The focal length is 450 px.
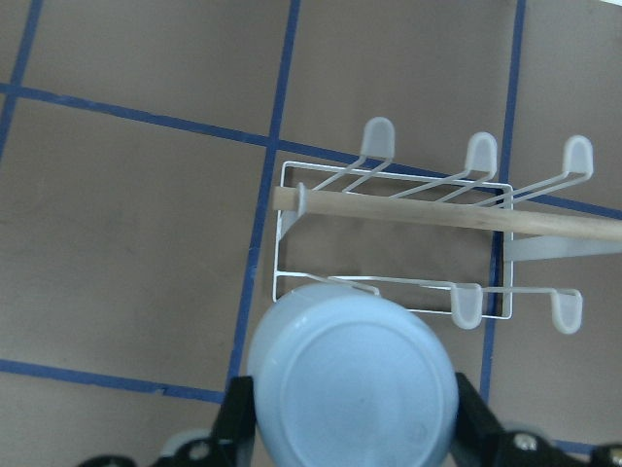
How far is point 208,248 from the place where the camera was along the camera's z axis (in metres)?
0.409

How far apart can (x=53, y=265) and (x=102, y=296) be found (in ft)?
0.163

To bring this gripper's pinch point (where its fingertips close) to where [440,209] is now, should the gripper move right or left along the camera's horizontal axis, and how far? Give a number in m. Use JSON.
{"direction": "right", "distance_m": 0.061}

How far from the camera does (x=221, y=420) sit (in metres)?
0.124

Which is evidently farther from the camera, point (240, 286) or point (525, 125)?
point (525, 125)

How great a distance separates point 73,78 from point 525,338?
1.617 ft

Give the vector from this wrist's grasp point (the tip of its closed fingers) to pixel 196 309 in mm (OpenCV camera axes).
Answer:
(-118, 11, 242)

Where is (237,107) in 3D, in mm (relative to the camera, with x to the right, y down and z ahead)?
(-76, -117, 428)

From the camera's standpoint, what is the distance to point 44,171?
399mm

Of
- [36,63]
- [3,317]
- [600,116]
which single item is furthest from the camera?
[600,116]

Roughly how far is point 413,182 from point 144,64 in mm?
280

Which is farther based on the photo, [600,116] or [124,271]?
[600,116]

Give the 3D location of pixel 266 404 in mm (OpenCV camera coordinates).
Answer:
(-15, 50, 130)

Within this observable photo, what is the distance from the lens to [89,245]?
397mm

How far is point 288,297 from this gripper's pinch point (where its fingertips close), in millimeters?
44

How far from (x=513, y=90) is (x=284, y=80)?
23.9 centimetres

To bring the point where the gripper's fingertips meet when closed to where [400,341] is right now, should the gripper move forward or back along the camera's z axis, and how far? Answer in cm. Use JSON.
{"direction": "back", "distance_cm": 2.7}

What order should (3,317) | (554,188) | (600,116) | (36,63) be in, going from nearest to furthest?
(3,317) → (36,63) → (554,188) → (600,116)

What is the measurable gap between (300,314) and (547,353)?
1.283 ft

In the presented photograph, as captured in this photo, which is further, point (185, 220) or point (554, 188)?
point (554, 188)

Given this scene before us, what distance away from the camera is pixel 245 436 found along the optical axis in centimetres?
12.9

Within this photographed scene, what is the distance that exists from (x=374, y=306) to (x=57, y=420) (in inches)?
14.35

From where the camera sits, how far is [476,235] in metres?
0.444

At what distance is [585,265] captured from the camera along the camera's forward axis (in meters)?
0.455

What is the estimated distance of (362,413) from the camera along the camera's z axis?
13.0cm

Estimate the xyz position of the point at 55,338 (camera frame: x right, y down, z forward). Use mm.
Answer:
(-224, 92, 384)

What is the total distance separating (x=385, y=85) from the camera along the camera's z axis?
0.449m
